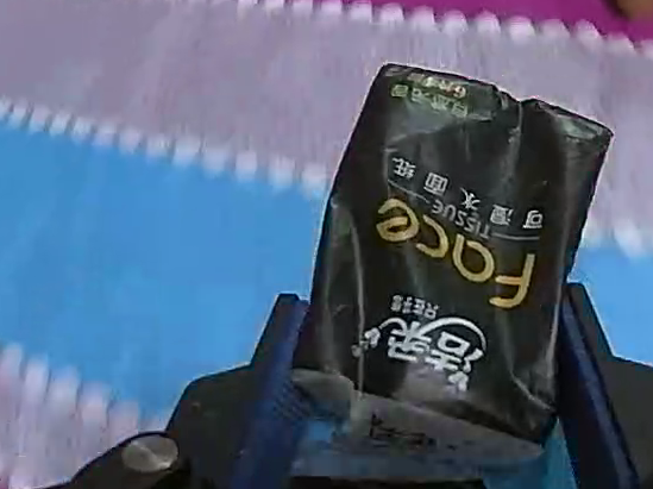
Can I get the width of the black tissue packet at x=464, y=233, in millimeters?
Width-wise, the black tissue packet at x=464, y=233 comes in at 39 mm.

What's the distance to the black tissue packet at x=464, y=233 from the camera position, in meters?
Looking through the camera, the black tissue packet at x=464, y=233 is about 0.113 m away.

